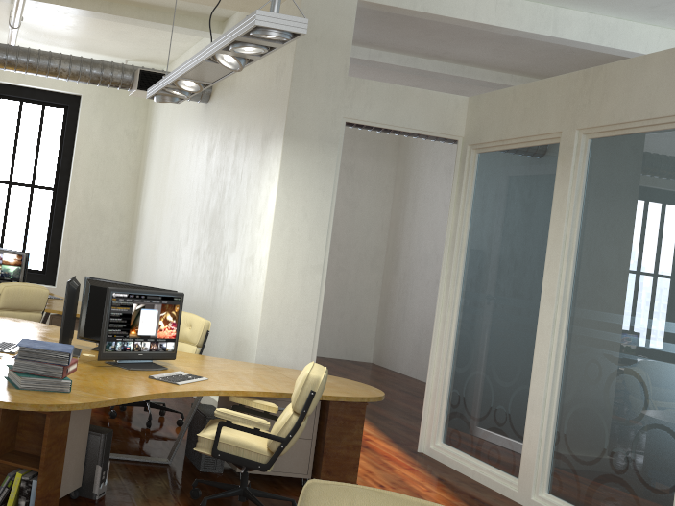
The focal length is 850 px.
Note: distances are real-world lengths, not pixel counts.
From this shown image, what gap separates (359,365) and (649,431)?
9.17 meters

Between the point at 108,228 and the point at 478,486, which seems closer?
the point at 478,486

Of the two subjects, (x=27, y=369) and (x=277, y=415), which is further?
(x=277, y=415)

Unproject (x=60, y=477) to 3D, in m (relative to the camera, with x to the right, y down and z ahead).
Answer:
(-1.49, 1.25, 4.54)

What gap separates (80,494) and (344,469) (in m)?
2.07

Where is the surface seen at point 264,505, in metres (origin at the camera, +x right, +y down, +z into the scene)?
(-0.49, 1.68, 5.82)

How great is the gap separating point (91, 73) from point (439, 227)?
22.2 ft

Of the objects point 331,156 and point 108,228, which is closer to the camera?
point 331,156

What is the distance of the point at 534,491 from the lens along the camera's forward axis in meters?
7.22

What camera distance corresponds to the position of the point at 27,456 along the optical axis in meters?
4.47

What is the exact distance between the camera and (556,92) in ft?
24.7

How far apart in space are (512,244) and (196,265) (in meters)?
3.80

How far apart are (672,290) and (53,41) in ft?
30.2

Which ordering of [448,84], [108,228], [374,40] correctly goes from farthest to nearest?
[108,228] → [448,84] → [374,40]

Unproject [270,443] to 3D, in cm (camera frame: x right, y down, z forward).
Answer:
(-41, 115, 525)

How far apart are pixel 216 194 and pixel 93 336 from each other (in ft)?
11.5

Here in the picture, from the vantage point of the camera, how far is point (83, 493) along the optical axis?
5176 mm

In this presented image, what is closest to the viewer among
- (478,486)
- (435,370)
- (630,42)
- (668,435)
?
(668,435)

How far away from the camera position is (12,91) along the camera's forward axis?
44.2 feet

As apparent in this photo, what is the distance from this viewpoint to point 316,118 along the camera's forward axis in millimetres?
8050

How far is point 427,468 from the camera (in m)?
8.00

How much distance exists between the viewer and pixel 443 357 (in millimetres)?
8566

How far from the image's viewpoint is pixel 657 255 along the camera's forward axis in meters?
6.50
